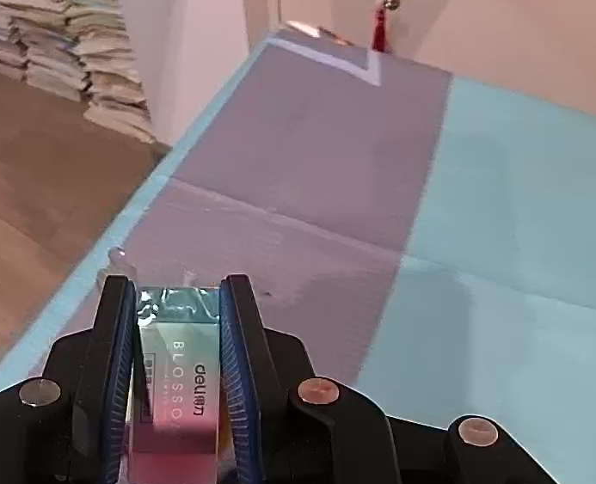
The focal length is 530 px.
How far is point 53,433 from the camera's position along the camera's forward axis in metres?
0.071

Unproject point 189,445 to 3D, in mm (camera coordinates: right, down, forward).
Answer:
(-22, 47, 113)

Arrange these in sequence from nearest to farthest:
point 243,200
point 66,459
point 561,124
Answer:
point 66,459, point 243,200, point 561,124

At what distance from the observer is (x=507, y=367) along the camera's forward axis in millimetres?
286

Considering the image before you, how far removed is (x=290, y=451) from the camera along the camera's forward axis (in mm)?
78

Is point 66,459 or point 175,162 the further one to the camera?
point 175,162

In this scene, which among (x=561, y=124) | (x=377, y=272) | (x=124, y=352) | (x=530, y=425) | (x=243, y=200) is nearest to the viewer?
(x=124, y=352)

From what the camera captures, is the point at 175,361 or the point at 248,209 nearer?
the point at 175,361

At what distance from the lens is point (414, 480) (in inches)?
3.07

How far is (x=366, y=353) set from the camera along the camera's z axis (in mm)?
293

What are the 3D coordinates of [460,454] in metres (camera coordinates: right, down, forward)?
(0.026, 0.033, 0.074)

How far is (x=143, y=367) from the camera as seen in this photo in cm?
11.2

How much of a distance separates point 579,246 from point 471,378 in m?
0.124

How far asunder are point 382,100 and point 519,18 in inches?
11.31

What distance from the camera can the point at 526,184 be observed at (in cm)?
35.8

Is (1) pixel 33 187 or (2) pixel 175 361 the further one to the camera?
(1) pixel 33 187

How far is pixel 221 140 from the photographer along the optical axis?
38.1cm

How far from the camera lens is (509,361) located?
288mm

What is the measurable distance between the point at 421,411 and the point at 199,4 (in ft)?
2.002

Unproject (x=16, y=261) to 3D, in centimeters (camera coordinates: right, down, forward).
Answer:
(-53.0, 5.2, 91.1)

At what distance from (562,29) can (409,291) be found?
42.8 centimetres

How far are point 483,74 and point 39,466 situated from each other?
26.83 inches

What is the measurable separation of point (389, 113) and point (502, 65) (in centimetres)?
31.2
